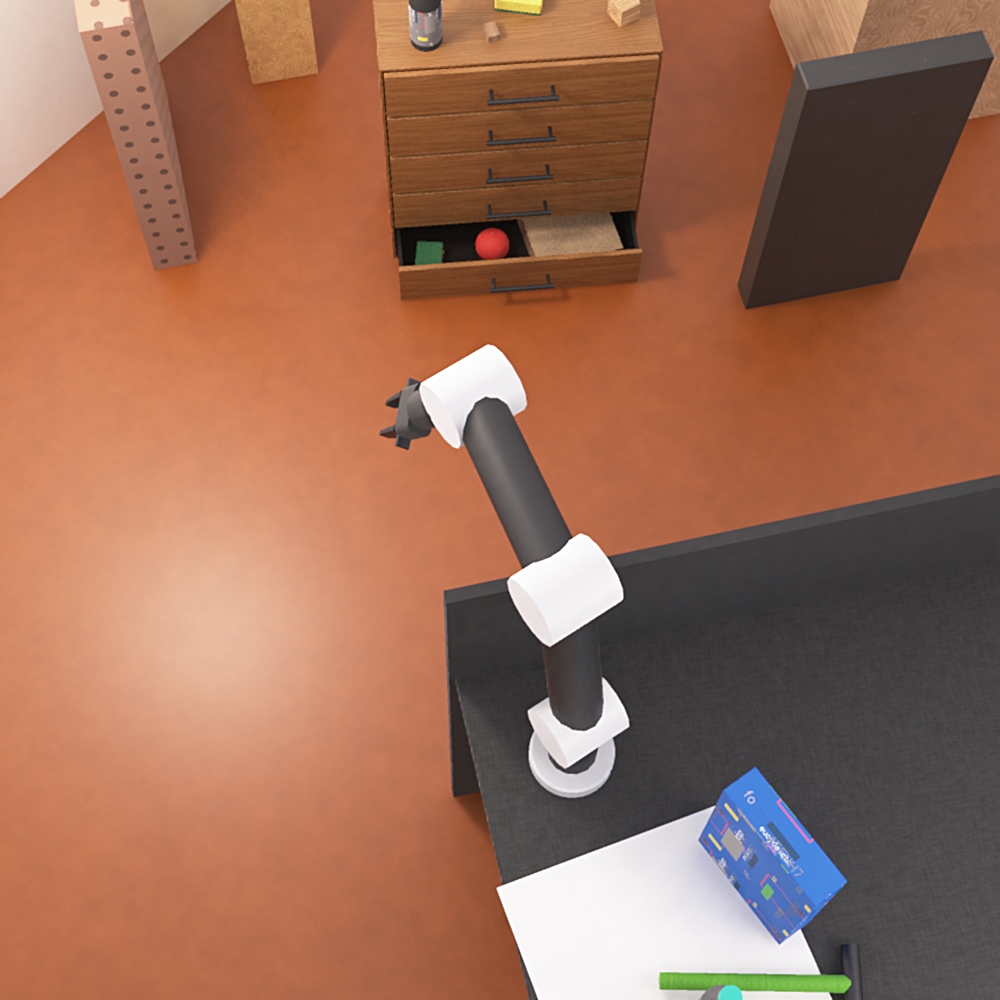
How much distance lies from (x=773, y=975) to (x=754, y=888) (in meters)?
0.133

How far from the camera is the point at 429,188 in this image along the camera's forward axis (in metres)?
3.496

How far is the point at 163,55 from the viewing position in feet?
13.016

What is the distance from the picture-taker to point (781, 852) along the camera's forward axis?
2.183 meters

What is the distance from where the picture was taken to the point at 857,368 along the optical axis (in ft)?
11.922

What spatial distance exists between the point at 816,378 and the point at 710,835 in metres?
1.490

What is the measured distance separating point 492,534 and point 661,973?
1266mm

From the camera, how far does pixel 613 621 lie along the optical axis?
2513 millimetres

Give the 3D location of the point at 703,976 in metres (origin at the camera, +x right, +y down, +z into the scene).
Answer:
(0.292, 0.684, 2.363)

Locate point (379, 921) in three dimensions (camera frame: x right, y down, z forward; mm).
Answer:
(-227, 794, 3102)

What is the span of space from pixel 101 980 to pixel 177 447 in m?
1.111

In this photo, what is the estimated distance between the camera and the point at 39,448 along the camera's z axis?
3518 mm

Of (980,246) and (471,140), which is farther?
(980,246)

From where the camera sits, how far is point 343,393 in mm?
3587

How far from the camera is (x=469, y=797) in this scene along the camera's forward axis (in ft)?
10.521

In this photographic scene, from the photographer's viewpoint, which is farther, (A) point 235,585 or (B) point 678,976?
(A) point 235,585

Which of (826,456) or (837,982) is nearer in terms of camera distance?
(837,982)
